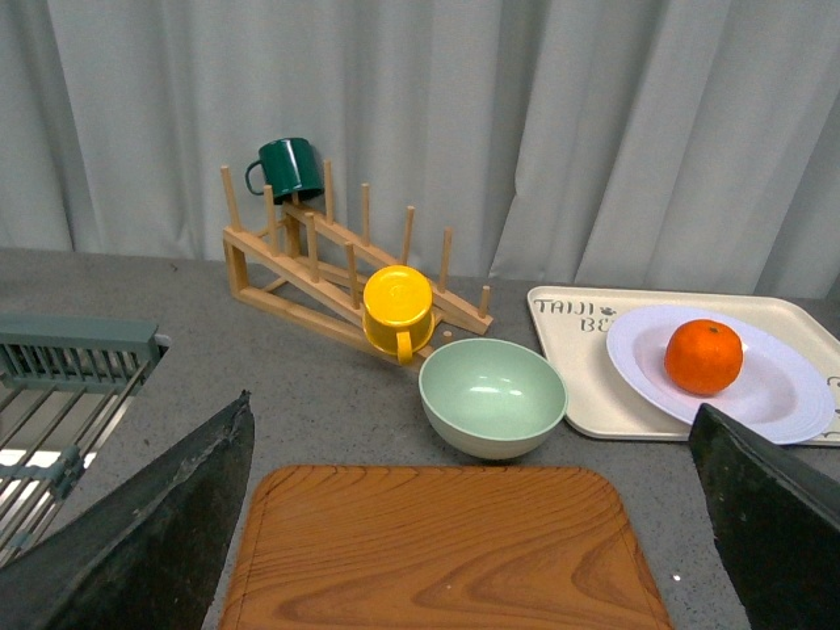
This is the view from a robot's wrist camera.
Prompt: How far would the fingers have to move in a straight line to touch the wooden cutting board seen at (351, 545), in cm?
Response: 32.9 centimeters

